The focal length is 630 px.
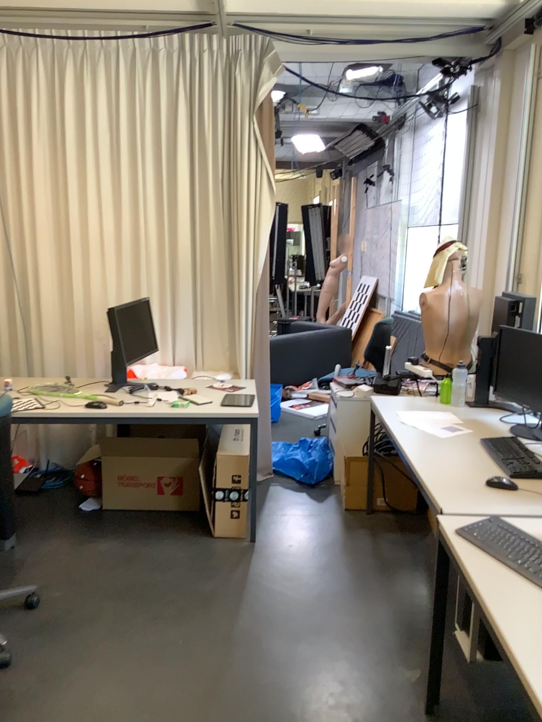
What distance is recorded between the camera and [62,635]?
2574mm

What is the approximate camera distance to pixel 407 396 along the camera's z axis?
3.81 meters

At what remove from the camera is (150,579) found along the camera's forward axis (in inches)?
118

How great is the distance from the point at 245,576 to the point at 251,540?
37cm

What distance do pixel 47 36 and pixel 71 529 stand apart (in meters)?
2.90

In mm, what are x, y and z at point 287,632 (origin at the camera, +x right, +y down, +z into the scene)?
(66, 1130, 2623)

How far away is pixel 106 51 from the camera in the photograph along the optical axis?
12.5 ft

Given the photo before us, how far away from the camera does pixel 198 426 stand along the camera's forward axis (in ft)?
11.5

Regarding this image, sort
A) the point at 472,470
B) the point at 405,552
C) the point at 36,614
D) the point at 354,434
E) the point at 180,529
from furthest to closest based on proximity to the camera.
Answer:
the point at 354,434
the point at 180,529
the point at 405,552
the point at 36,614
the point at 472,470

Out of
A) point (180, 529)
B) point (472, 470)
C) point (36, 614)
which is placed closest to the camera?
point (472, 470)

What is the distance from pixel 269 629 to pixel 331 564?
628mm

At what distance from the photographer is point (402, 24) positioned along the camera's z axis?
3735 millimetres

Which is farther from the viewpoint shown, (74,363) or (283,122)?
(283,122)

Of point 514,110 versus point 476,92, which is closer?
point 514,110

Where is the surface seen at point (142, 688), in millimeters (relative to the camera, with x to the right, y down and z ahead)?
(-465, 1185, 2280)

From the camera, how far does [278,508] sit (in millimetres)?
3838

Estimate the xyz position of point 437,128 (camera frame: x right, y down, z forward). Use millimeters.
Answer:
(1296, -1815, 4872)

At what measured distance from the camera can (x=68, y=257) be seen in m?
4.09

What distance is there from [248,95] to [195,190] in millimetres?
673

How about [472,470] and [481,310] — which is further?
[481,310]

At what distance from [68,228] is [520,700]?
351 cm

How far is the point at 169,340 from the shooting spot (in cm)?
440

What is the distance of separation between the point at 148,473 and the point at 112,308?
3.38 feet
